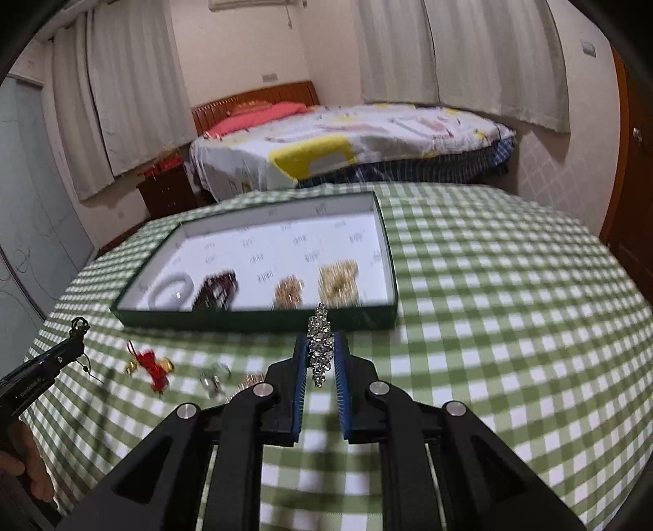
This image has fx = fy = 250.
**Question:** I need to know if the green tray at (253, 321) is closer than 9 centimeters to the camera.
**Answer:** No.

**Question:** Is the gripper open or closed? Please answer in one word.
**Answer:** Closed

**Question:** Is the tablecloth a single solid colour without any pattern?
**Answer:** No, it is checked.

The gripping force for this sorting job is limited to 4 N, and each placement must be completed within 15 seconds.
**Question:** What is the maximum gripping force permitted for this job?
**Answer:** 4 N

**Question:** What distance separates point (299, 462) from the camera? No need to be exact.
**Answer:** ~13 centimeters.

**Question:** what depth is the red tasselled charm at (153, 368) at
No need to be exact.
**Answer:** ~18 centimeters.

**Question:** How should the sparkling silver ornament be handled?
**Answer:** Grip it gently to avoid damage.

